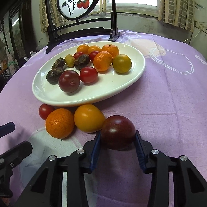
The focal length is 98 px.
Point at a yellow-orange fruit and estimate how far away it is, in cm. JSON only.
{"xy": [89, 118], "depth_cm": 11.2}
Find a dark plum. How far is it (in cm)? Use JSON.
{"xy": [117, 132], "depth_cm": 9.8}
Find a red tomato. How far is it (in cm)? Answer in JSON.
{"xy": [45, 111], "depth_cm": 12.3}
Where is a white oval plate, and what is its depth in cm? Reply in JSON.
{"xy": [101, 88], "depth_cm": 16.5}
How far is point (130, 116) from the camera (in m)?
0.144
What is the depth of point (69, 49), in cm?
24.0
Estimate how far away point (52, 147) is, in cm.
11.3
